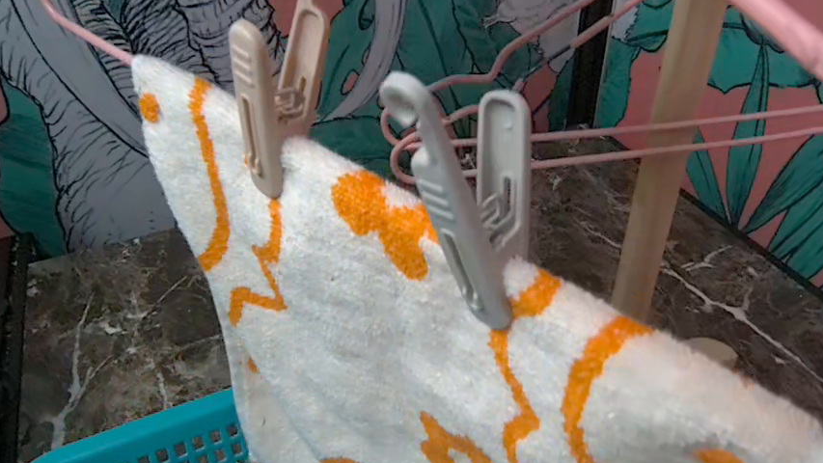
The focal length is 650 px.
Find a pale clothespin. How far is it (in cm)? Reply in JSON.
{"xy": [276, 102], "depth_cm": 21.0}
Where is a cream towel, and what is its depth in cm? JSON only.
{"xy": [553, 444], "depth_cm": 18.3}
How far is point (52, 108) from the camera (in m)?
0.657
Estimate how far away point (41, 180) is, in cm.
69.0
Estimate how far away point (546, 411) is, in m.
0.180
